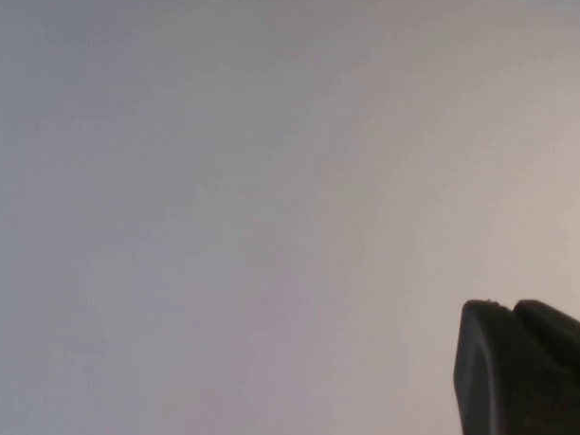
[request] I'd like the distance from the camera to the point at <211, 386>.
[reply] 44.9 centimeters
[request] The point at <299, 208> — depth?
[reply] 45.4 centimeters
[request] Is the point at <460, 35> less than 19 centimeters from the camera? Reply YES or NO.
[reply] NO
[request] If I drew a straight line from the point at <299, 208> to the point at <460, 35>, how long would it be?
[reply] 19.1 centimeters
